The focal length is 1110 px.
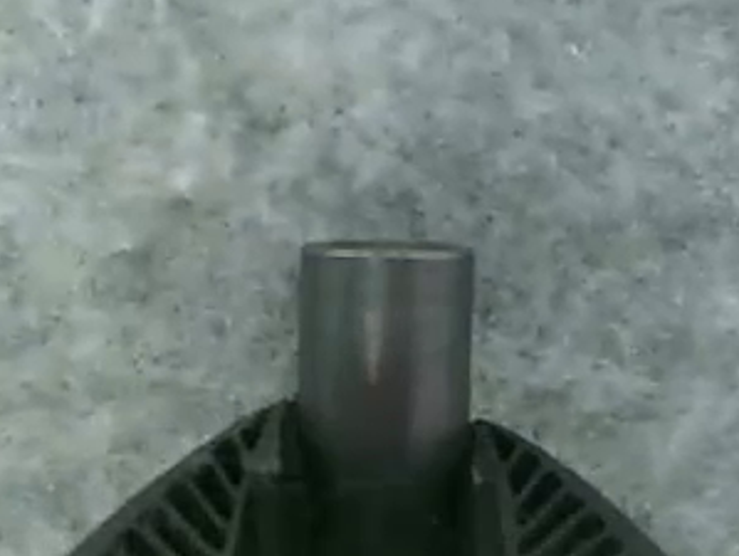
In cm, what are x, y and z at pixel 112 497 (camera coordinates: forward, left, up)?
(14.2, 3.2, -2.7)

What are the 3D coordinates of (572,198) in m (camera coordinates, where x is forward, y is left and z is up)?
(0.144, -0.027, 0.010)

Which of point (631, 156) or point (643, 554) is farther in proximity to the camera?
point (631, 156)

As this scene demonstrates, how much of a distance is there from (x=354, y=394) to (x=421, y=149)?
1.54 inches

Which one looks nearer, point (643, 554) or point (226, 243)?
point (643, 554)

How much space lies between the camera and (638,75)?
14.5cm

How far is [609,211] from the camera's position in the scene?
0.472ft

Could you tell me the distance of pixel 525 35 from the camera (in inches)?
5.77

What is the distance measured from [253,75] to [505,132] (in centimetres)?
3.4

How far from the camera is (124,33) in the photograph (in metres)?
0.15

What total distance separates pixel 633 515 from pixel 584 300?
0.092 ft

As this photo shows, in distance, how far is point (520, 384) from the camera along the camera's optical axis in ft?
0.47

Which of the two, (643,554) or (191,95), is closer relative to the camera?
(643,554)

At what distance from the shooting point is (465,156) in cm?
14.5

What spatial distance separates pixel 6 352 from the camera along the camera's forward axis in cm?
14.5

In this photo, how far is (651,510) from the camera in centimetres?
14.0

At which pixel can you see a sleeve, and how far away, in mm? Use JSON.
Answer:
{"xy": [381, 366], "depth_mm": 120}
